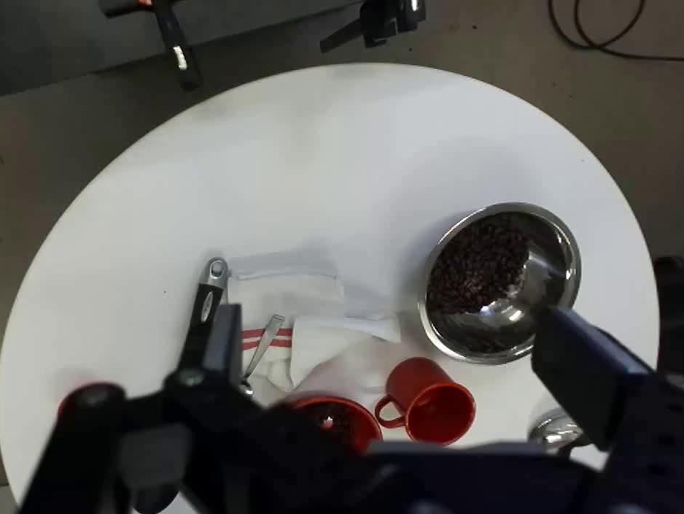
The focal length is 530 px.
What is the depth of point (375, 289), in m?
0.676
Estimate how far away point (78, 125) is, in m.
1.297
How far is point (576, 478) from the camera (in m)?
0.089
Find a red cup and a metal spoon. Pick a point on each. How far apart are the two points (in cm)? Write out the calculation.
Red cup: at (435, 404), depth: about 67.3 cm
Metal spoon: at (276, 320), depth: about 63.8 cm
Gap across the image: about 22.7 cm
Depth gap = 67.3 - 63.8 = 3.5 cm
Distance = sqrt(gap across the image^2 + depth gap^2) = sqrt(22.7^2 + 3.5^2) = 23.0 cm
